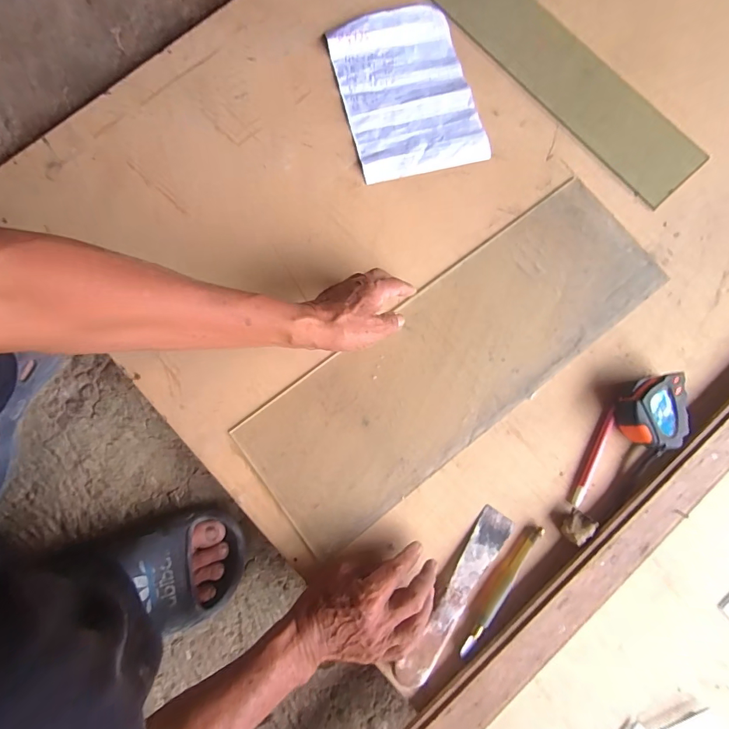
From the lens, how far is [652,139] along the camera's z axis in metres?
0.55

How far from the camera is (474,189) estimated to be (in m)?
0.54

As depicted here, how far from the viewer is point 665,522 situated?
450mm

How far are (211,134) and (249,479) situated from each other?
1.489 ft

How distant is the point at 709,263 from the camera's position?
0.53m

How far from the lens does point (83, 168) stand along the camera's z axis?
52.6cm

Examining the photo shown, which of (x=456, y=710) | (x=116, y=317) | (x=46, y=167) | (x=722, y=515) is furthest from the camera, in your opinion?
(x=46, y=167)

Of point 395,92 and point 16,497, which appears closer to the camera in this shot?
point 16,497

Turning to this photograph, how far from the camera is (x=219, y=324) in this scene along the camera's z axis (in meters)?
0.33

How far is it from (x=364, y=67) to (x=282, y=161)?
184 mm

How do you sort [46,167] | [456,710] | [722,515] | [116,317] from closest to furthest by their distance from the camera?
[116,317]
[456,710]
[722,515]
[46,167]

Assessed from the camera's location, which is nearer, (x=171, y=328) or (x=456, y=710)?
(x=171, y=328)

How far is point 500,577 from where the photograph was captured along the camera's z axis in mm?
443

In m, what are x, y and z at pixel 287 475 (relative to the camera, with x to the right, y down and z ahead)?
(-0.090, 0.128, 0.463)

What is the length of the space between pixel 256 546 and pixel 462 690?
272mm

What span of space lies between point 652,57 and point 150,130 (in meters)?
0.71

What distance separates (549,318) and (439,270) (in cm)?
15.2

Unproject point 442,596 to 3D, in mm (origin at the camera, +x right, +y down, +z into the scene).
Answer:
(83, 248, 427)

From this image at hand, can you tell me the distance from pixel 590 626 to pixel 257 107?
761mm

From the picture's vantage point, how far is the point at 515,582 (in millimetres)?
443

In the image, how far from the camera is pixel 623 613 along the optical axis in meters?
0.45

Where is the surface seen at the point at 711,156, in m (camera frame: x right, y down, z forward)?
(0.479, -0.287, 0.551)

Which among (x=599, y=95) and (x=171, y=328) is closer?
(x=171, y=328)
